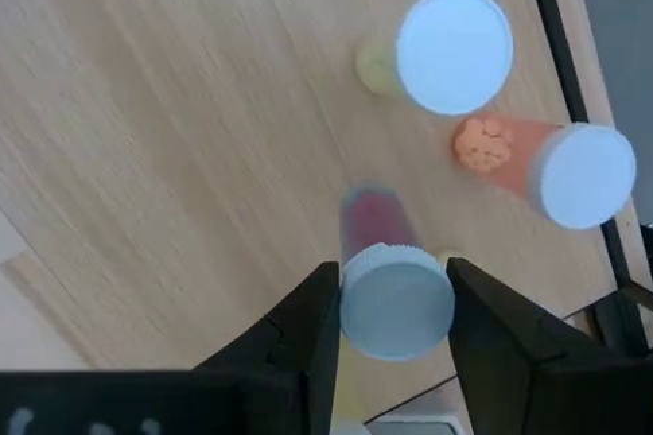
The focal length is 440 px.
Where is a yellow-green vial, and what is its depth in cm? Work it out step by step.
Location: (447, 53)
Edges: (407, 11), (477, 110)
Size in pixels = sqrt((477 - 407)^2 + (110 - 11)^2) = 121 px
Actual size: about 2.6 cm
Depth = focal length * actual size / size in pixels = 440 * 2.6 / 121 = 9.5 cm
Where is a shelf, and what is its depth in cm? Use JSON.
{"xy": [152, 163], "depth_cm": 14.7}
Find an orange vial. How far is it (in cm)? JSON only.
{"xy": [548, 167], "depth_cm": 10.5}
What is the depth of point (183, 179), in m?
0.150
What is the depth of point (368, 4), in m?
0.144
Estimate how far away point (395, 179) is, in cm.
16.4
